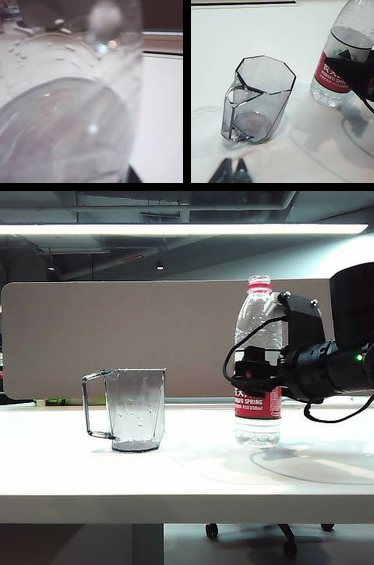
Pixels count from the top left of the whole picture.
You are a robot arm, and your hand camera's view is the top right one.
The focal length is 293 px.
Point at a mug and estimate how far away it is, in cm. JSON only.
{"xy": [257, 100], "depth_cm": 35.3}
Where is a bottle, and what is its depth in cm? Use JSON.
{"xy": [349, 42], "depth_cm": 43.2}
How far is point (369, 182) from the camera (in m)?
0.399
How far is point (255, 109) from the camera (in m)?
0.362
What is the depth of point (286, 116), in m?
0.468
